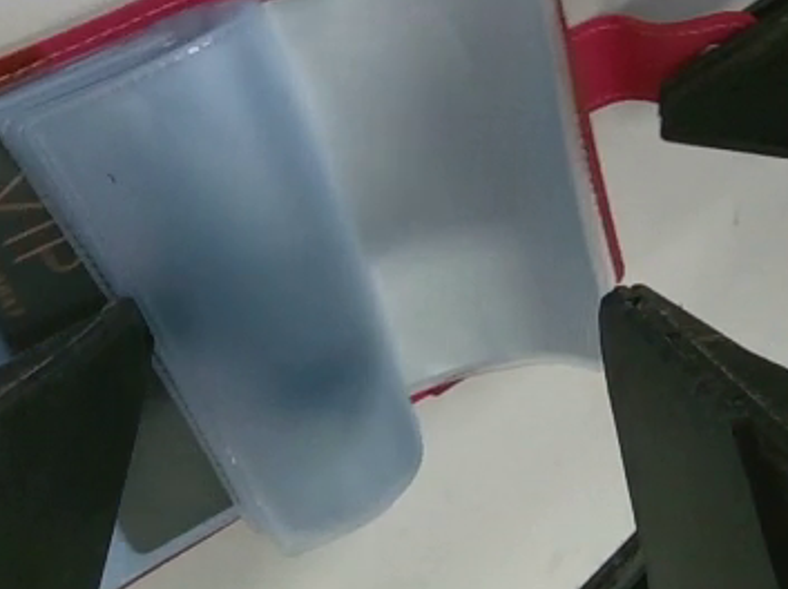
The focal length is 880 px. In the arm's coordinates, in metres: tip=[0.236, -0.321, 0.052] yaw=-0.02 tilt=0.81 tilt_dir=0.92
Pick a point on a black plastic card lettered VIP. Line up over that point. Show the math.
Black plastic card lettered VIP: at (16, 262)
Where the gripper would land: (351, 288)
Gap right in the image ≈ -0.053 m
Gap up in the image ≈ 0.011 m
Image right, in the arm's axes = (cos(yaw), sin(yaw)) = (cos(-0.02), sin(-0.02)) = (1.000, -0.020)
Image up, in the arm's axes = (-sin(yaw), cos(yaw)) = (0.020, 1.000)
Move = gap right × image right + gap up × image up = -0.053 × (1.000, -0.020) + 0.011 × (0.020, 1.000) = (-0.053, 0.012) m
New position = tip + move = (0.236, -0.321) + (-0.053, 0.012) = (0.183, -0.309) m
Distance to move = √((-0.053)² + 0.012²) = 0.054 m
Lined up already (within 0.02 m)? 0.054 ≥ 0.02, so no
